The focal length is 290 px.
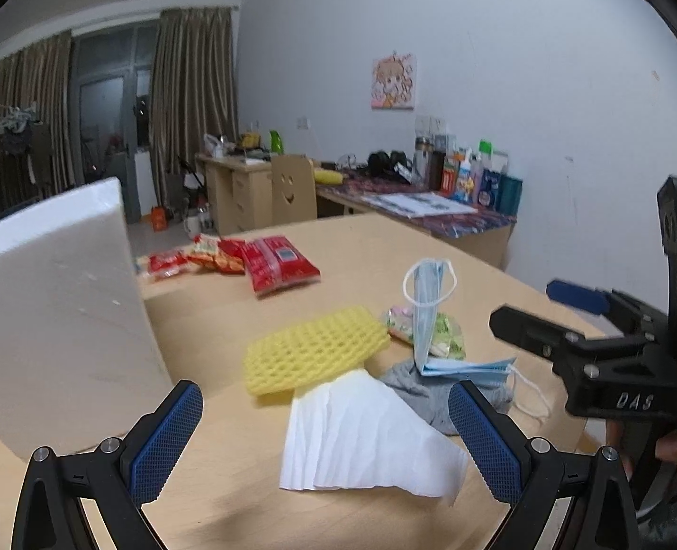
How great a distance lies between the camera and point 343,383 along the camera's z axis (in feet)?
0.642

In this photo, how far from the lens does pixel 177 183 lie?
259.6 cm

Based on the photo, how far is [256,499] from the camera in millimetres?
135

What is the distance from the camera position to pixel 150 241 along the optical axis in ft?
7.985

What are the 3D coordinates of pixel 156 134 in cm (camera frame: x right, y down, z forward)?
(-204.2, -166.0, 258.7)

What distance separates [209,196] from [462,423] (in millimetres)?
2846

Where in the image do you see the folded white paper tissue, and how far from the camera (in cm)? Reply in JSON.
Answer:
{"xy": [361, 446], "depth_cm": 13.9}

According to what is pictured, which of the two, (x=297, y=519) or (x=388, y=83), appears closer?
(x=297, y=519)

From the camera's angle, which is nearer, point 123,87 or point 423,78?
point 423,78

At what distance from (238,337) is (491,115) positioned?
1.180 metres

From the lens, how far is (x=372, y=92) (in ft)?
4.466

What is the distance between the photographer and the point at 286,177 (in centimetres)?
104.9

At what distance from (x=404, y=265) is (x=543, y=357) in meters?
0.346

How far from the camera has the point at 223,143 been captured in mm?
2516

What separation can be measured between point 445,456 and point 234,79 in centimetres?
393.8

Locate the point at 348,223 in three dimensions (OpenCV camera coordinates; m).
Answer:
(0.022, -0.109, 0.617)

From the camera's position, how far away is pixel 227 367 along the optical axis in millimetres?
235

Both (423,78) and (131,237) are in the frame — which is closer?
(423,78)
